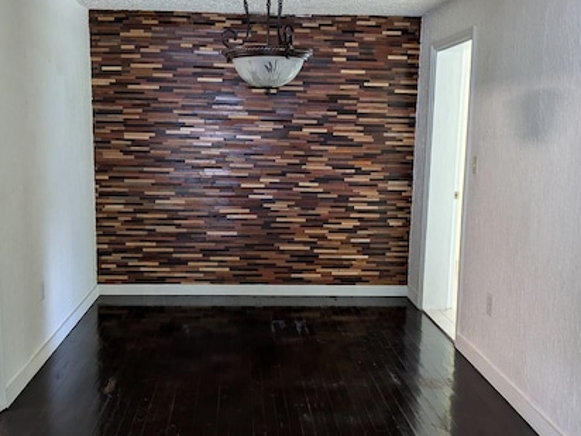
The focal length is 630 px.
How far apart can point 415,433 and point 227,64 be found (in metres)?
3.40

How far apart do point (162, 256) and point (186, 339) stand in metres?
1.27

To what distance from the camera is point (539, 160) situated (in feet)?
10.6

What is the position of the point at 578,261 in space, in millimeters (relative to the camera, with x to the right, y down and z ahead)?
(1276, 194, 2836)

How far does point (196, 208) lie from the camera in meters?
5.45

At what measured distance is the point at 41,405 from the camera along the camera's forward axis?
10.9 ft

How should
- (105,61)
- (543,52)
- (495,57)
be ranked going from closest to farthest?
(543,52), (495,57), (105,61)

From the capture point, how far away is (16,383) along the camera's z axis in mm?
3410

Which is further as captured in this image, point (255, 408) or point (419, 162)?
point (419, 162)

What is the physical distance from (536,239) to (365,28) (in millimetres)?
2770

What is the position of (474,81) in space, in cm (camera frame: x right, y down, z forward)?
(119, -88, 412)

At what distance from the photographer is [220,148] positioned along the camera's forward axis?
540 centimetres

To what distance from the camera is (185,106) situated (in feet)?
17.5

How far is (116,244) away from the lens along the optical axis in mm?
5470

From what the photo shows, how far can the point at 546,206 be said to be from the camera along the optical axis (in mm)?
3140

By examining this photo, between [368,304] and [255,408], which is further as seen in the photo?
[368,304]

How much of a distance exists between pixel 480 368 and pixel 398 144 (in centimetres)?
223

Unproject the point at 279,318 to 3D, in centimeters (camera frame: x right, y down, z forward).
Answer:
(-8, 78, 494)

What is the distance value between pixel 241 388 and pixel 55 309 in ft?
4.87

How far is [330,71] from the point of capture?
17.6ft

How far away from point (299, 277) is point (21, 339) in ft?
8.63

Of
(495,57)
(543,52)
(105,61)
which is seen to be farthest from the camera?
(105,61)
